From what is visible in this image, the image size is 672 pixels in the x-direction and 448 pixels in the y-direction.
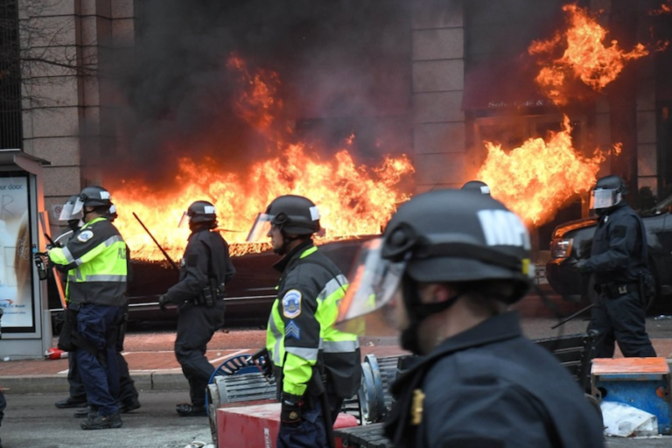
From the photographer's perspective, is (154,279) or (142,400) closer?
(142,400)

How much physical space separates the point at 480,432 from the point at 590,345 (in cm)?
416

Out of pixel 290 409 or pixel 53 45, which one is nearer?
pixel 290 409

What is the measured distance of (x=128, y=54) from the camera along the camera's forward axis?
16.5 m

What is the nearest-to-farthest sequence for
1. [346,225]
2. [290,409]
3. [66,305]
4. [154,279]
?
[290,409] → [66,305] → [154,279] → [346,225]

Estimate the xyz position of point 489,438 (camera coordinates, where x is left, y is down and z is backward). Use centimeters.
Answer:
(-22, 31, -144)

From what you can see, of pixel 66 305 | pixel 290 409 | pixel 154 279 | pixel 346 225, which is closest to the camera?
pixel 290 409

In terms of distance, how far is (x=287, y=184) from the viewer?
1566cm

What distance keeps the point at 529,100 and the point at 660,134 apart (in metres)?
2.22

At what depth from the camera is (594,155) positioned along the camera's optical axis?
15500mm

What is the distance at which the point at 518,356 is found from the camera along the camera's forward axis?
1.61 meters

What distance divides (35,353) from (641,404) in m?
6.62

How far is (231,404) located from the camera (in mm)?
4945

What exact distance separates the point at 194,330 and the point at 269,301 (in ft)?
13.9

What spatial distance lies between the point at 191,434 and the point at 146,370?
251 centimetres

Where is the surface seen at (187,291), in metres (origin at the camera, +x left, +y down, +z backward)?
(1.12, 0.51, -7.65)

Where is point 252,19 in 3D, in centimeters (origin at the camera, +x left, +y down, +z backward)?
(137, -335, -1655)

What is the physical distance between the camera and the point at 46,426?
7.56 metres

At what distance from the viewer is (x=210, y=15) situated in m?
16.8

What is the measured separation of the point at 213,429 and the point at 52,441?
213 cm

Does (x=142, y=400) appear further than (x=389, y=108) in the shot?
No

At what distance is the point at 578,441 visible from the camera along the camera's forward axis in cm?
154

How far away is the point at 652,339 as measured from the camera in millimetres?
10141
